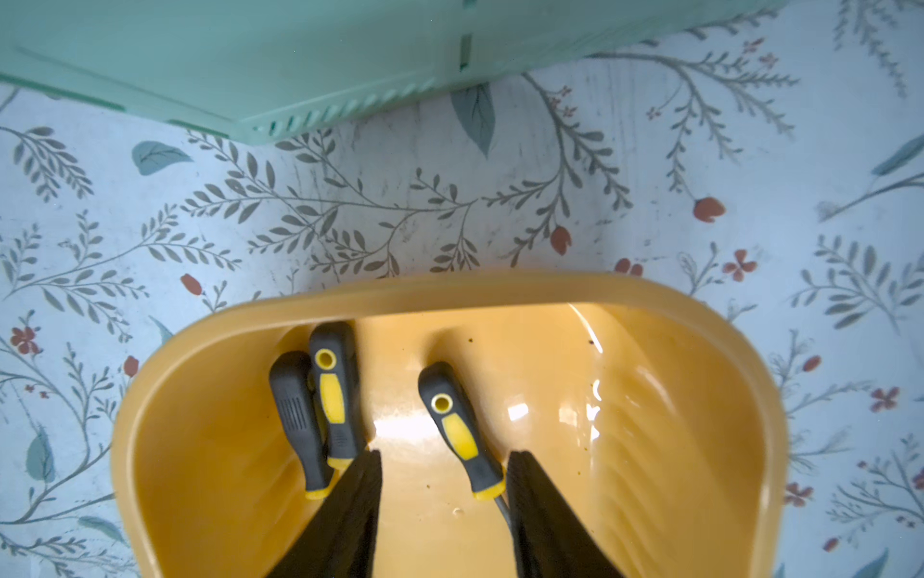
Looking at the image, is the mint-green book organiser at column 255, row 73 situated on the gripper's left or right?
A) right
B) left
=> B
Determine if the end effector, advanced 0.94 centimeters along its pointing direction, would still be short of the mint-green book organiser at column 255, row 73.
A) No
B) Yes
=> B
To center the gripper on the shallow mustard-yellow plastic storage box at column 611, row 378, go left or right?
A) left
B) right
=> B
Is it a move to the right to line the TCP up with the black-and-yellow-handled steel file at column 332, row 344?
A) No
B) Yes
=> A
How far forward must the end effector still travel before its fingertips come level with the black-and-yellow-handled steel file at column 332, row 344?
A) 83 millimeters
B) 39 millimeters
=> B
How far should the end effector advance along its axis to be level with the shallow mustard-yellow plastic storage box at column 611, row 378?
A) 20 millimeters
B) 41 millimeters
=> B
